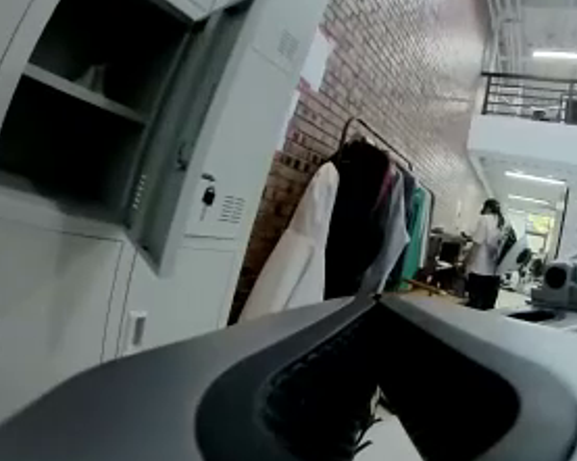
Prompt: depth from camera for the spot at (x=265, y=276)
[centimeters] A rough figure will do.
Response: Roughly 133 centimeters from the viewpoint.

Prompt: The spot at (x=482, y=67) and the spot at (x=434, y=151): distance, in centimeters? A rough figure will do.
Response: Approximately 283 centimeters.

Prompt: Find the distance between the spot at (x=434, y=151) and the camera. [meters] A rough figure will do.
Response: Close to 3.18 meters.

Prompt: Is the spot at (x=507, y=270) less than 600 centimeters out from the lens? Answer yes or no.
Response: Yes.

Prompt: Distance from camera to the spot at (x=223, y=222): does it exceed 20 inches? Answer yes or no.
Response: Yes.

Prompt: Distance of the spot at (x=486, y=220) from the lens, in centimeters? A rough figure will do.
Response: Maybe 292 centimeters.

